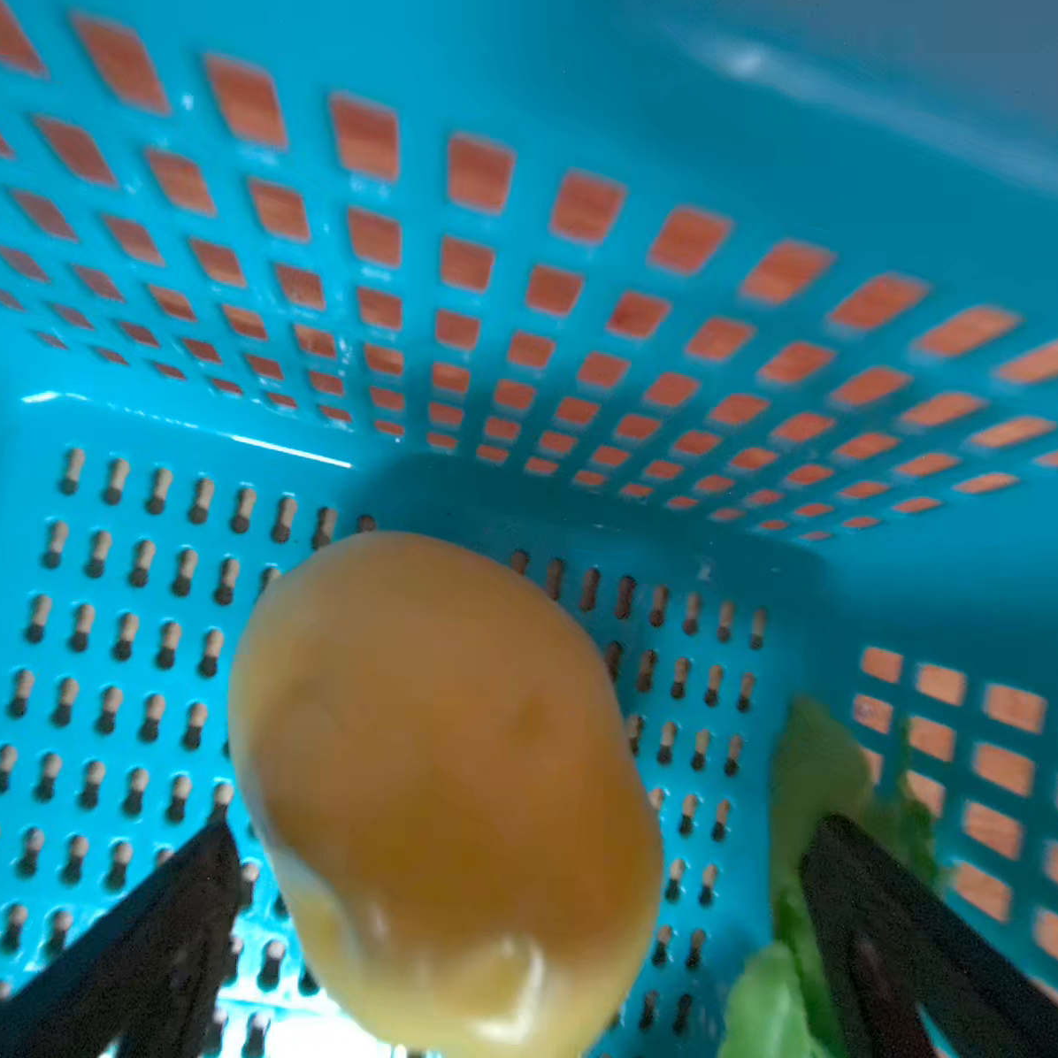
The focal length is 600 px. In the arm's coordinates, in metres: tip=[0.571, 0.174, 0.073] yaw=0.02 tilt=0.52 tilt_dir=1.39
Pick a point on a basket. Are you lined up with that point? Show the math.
Basket: pixel (616, 227)
Where the gripper would land: (519, 847)
Gap right in the picture: about 0.005 m
Gap up in the picture: about 0.075 m
Picture right, in the arm's axes = (cos(yaw), sin(yaw)) = (cos(0.02), sin(0.02)) = (1.000, 0.020)
Picture up, in the arm's axes = (-sin(yaw), cos(yaw)) = (-0.020, 1.000)
Move = gap right * picture right + gap up * picture up = 0.005 * (1.000, 0.020) + 0.075 * (-0.020, 1.000) = (0.004, 0.075) m
Target = tip + move = (0.571, 0.174) + (0.004, 0.075) = (0.575, 0.249) m
Distance to move = sqrt(0.004^2 + 0.075^2) = 0.075 m
Lined up (within 0.02 m)? 0.075 >= 0.02, so no
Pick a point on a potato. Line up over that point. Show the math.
Potato: pixel (433, 732)
Where the gripper would land: (519, 847)
Gap right in the picture: about -0.014 m
Gap up in the picture: about 0.018 m
Picture right, in the arm's axes = (cos(yaw), sin(yaw)) = (cos(0.02), sin(0.02)) = (1.000, 0.020)
Picture up, in the arm's axes = (-sin(yaw), cos(yaw)) = (-0.020, 1.000)
Move = gap right * picture right + gap up * picture up = -0.014 * (1.000, 0.020) + 0.018 * (-0.020, 1.000) = (-0.014, 0.018) m
Target = tip + move = (0.571, 0.174) + (-0.014, 0.018) = (0.557, 0.192) m
Distance to move = sqrt((-0.014)^2 + 0.018^2) = 0.023 m
Already lined up (within 0.02 m)? 0.023 >= 0.02, so no
